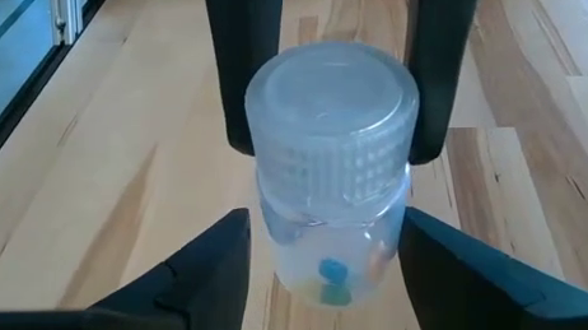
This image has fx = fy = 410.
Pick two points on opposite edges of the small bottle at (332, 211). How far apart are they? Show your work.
Actual span: about 6.4 cm
Edges: (332, 42), (332, 306)
Apparent span = 306 - 42 = 264 px
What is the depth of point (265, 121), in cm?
7.7
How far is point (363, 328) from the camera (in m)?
0.195
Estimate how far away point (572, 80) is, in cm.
28.4
